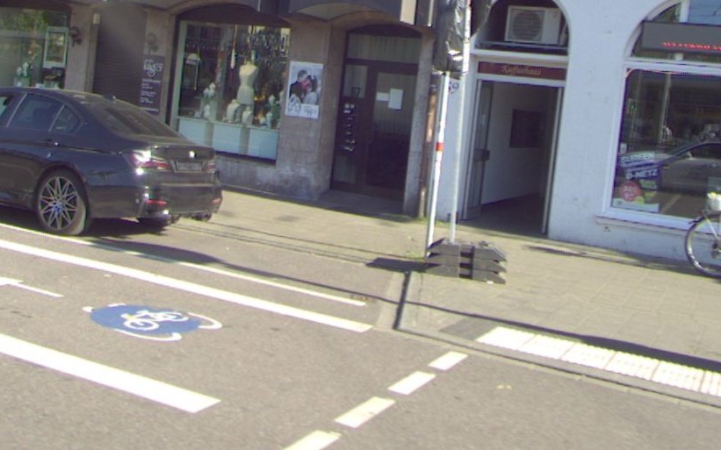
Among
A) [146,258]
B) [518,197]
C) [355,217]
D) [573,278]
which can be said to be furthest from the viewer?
[518,197]

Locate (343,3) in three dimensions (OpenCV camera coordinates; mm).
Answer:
(-238, -2991, 11928)

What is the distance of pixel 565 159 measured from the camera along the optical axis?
12141 millimetres

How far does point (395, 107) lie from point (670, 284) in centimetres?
536

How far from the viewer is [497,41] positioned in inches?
549

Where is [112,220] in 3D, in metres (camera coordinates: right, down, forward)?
(-2.51, -0.05, 8.69)

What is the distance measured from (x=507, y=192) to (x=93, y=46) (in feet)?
26.1

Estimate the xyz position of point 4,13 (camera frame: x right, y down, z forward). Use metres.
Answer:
(-7.25, -4.13, 16.99)

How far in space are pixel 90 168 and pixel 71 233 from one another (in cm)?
66

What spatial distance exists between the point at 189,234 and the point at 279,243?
1.07 meters

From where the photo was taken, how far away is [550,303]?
8.40 metres

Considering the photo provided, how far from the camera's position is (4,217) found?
32.3 ft

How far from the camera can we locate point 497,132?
14.6 m

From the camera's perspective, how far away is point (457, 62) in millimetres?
9385

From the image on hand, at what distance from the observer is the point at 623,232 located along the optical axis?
11.9 meters

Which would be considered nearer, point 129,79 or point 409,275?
point 409,275

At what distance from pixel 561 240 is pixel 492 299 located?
4427 mm

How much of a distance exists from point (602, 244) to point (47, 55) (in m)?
11.6

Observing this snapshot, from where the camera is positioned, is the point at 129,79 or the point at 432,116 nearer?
the point at 432,116

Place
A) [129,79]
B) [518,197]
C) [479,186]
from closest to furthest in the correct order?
[479,186]
[129,79]
[518,197]

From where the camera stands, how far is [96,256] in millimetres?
8087

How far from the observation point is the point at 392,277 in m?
8.98

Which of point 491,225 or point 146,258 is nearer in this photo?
point 146,258
